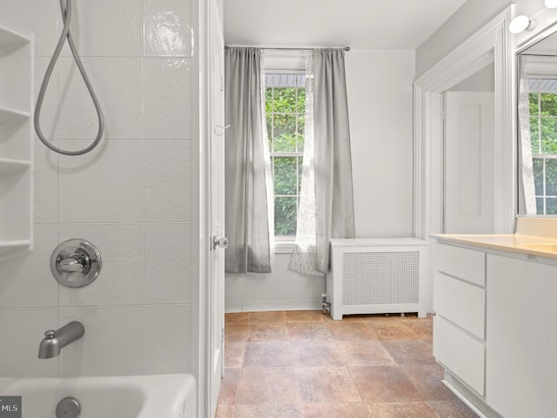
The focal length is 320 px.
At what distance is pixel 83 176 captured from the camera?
1.08m

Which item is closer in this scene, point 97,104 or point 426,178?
point 97,104

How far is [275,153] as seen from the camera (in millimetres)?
3411

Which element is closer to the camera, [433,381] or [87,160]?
[87,160]

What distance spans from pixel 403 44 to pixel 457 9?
0.61 m

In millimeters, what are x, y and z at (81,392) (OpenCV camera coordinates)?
(-633, 591, 1024)

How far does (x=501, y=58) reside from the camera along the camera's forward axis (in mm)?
2247

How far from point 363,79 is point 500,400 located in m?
2.90

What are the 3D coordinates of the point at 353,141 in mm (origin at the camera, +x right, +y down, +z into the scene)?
(768, -692, 3374)

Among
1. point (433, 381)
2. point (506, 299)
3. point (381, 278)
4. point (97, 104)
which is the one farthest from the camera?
point (381, 278)

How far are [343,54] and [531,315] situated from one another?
280 cm

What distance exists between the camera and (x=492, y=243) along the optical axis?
1.54m

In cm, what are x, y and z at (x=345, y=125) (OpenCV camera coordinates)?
(66, -83, 324)

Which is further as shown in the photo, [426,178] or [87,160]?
[426,178]

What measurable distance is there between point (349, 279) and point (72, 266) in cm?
247

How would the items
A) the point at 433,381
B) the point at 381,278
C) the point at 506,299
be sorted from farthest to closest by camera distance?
the point at 381,278, the point at 433,381, the point at 506,299

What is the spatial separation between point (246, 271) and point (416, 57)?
2789mm

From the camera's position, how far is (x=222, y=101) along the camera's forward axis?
1995 mm

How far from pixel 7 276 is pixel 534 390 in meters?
1.95

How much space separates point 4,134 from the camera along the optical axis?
1.03 m

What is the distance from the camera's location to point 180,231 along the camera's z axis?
1111mm

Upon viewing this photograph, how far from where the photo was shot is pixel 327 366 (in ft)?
7.05

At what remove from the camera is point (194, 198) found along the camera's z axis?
1112mm
